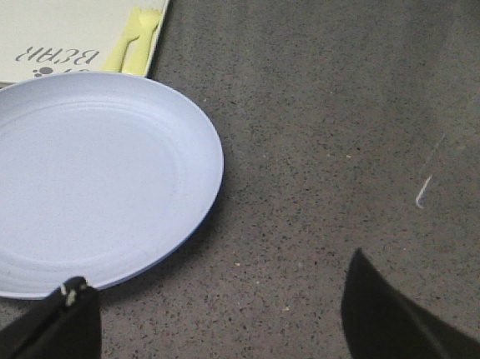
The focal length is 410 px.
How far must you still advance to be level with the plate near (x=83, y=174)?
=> 21.9 centimeters
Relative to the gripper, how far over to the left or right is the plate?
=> 10.7 centimeters left
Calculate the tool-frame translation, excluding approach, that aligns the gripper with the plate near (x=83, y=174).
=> 10.7 centimeters left, then 3.5 centimeters down
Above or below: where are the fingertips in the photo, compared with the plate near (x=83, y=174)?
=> below
